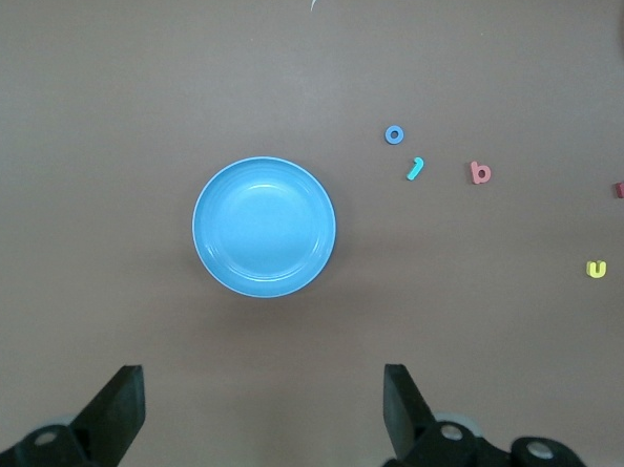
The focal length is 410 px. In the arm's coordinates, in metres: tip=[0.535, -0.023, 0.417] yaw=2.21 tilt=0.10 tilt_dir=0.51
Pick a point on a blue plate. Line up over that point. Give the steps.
Blue plate: pixel (263, 219)
Where the gripper would land: (287, 209)
Gap right in the image ≈ -0.034 m
Gap up in the image ≈ -0.014 m
Image right, in the arm's axes = (cos(yaw), sin(yaw)) = (cos(2.21), sin(2.21)) = (-0.597, 0.803)
Image up, in the arm's axes = (-sin(yaw), cos(yaw)) = (-0.803, -0.597)
Move = gap right * image right + gap up * image up = -0.034 * (-0.597, 0.803) + (-0.014) * (-0.803, -0.597) = (0.032, -0.019) m
Target = tip + move = (0.535, -0.023) + (0.032, -0.019) = (0.567, -0.042) m
Length of the move = sqrt(0.032^2 + (-0.019)^2) = 0.037 m
Lined up to begin with (within 0.02 m)? 0.037 >= 0.02, so no
